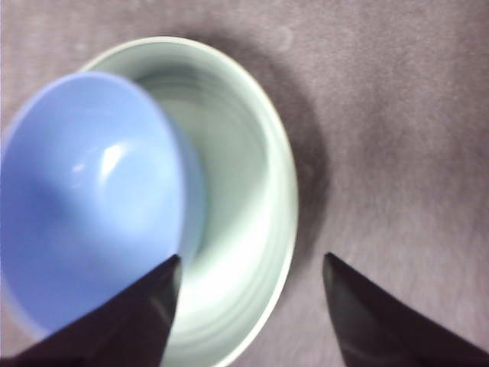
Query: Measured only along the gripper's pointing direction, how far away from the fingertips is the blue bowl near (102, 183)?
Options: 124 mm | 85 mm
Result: 124 mm
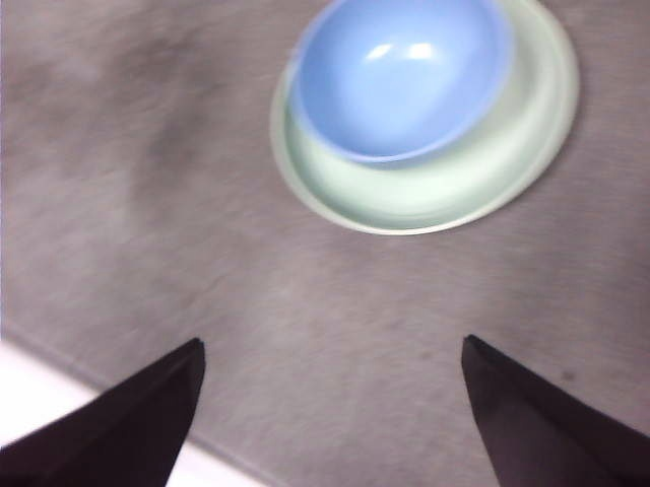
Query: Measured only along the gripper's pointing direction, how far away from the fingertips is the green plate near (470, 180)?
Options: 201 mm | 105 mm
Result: 201 mm
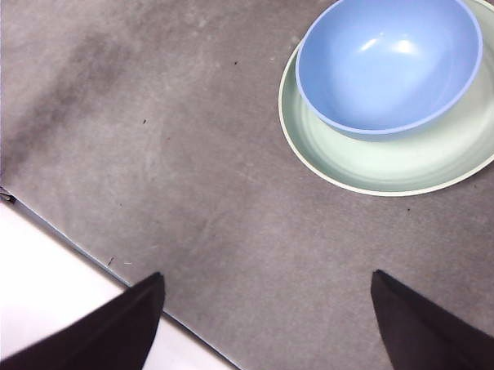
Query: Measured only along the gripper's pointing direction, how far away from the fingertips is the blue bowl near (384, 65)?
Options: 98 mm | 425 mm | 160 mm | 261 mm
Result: 261 mm
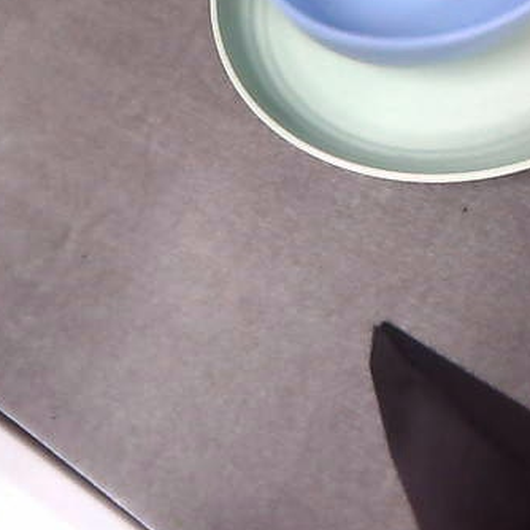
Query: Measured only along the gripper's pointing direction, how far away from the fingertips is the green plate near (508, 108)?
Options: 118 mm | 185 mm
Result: 185 mm
